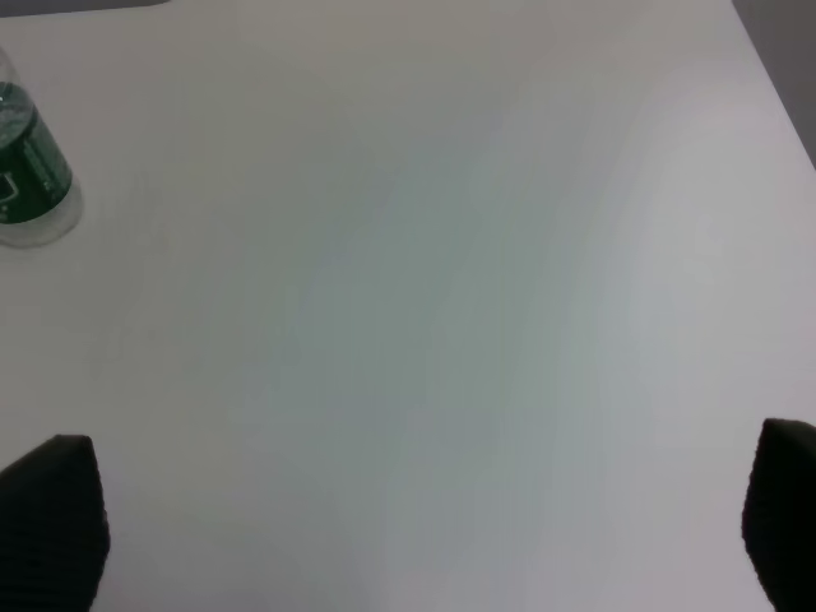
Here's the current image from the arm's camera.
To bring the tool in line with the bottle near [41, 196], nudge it left.
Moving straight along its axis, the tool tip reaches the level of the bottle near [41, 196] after 26.0 centimeters.
